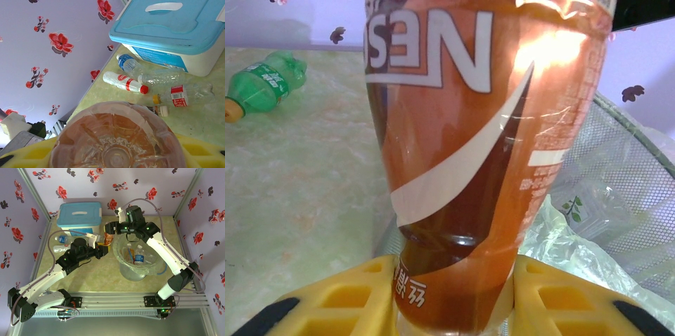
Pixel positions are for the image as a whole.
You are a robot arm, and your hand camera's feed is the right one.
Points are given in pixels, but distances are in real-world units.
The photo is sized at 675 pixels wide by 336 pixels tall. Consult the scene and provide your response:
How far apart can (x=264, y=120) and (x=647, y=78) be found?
705mm

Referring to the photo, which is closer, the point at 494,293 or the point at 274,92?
the point at 494,293

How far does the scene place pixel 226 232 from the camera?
0.30 metres

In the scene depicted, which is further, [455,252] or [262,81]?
[262,81]

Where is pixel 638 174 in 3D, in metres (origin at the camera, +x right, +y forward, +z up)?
(0.205, 0.297, -0.007)

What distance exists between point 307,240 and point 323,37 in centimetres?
46.1

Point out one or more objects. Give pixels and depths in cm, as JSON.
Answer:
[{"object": "green bottle", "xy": [263, 81], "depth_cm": 38.4}]

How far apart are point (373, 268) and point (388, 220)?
344 millimetres

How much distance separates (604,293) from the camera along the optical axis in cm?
6.6

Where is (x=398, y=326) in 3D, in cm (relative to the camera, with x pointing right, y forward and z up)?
(-1.2, 6.2, -3.6)

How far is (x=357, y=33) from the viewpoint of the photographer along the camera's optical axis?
0.64 metres

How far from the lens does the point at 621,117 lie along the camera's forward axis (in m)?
0.32

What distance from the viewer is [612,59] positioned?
58.5 cm

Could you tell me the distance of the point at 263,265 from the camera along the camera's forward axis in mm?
301

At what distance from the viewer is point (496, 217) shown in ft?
0.20

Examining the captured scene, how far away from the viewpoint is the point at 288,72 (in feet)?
1.39

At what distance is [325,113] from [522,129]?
49.4 centimetres

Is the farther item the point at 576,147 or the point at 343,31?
the point at 343,31
